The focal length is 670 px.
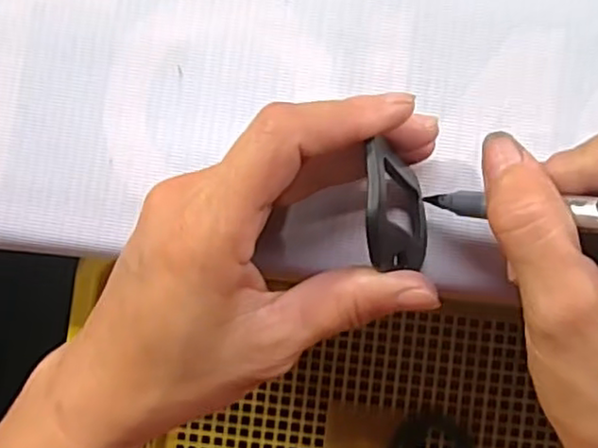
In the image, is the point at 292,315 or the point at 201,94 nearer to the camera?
the point at 292,315

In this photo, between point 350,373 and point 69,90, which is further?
point 350,373

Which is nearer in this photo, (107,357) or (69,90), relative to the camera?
(107,357)

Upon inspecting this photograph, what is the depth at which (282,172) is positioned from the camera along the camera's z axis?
187 mm

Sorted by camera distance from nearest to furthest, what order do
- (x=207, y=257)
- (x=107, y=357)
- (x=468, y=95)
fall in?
1. (x=207, y=257)
2. (x=107, y=357)
3. (x=468, y=95)

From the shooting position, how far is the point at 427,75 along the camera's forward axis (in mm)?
248

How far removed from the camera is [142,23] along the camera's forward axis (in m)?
0.252

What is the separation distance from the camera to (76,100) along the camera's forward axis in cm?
25.3

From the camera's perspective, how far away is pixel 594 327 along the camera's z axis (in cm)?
18.3

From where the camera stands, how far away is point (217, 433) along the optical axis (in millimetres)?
422

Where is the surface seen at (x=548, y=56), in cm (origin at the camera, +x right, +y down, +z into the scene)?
(9.4, -6.3, 24.8)

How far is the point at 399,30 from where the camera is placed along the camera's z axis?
25.0 centimetres

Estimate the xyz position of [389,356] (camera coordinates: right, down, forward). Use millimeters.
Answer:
(55, 80, 413)

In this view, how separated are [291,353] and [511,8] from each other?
0.500 ft

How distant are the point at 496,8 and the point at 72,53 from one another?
162 mm

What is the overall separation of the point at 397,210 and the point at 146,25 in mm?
118

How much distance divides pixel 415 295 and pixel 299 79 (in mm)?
96

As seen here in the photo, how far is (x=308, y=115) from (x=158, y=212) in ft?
0.174

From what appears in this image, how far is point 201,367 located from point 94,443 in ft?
0.145

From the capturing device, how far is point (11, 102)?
0.253 m

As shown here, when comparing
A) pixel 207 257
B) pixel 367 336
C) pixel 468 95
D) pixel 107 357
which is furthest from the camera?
pixel 367 336

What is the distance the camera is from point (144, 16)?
252 mm

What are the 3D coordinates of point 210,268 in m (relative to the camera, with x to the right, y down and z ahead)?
(-0.025, 0.012, 0.189)
